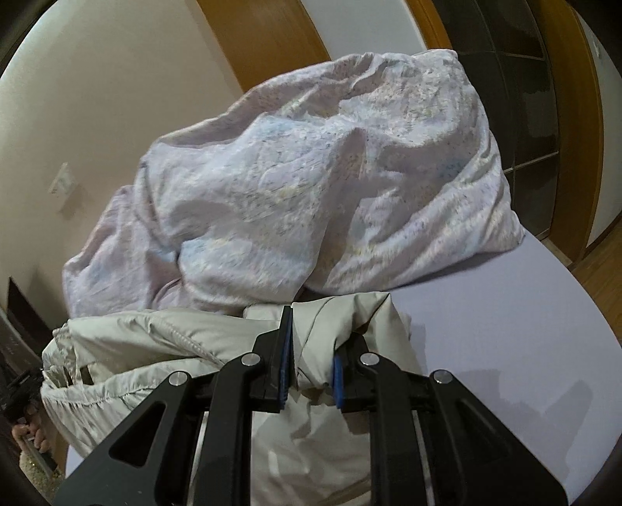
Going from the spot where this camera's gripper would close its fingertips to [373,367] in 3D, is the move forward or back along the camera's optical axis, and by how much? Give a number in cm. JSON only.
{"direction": "back", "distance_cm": 5.8}

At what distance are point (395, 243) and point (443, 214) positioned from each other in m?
0.08

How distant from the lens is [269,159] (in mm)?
286

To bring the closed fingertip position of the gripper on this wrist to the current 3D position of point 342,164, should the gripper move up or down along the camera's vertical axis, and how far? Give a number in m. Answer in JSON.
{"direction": "up", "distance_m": 0.141}

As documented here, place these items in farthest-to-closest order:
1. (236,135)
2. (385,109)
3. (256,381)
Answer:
1. (236,135)
2. (385,109)
3. (256,381)

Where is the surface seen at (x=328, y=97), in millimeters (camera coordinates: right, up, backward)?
(25, 210, -276)

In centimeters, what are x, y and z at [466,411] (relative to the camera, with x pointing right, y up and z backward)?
(4.6, -4.7, -4.7)

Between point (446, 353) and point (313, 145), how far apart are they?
0.957ft

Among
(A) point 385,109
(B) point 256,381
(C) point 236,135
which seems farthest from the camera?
(C) point 236,135

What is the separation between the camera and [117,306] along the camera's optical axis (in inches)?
15.62

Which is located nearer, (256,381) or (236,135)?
(256,381)

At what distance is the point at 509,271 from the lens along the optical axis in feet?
0.85

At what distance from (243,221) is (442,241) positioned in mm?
273

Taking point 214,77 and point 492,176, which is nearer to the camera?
point 492,176

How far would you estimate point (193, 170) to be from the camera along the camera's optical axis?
0.32 meters

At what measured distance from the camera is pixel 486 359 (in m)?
0.20

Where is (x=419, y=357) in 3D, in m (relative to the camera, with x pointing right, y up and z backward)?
(0.127, -0.123, -0.240)

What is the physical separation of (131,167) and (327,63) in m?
0.45

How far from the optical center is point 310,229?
30.0cm

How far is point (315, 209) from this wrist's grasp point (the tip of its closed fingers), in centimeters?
18.1

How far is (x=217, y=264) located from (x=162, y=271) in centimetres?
15.1

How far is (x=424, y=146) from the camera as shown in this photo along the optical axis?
257 millimetres

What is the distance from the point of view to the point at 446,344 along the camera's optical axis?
23.6 centimetres

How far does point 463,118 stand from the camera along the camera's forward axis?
0.26 m

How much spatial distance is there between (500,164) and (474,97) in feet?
0.40

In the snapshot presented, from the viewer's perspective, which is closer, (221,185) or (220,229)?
(221,185)

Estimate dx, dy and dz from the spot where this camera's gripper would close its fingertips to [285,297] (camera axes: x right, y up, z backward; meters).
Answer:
(-0.039, -0.031, -0.222)
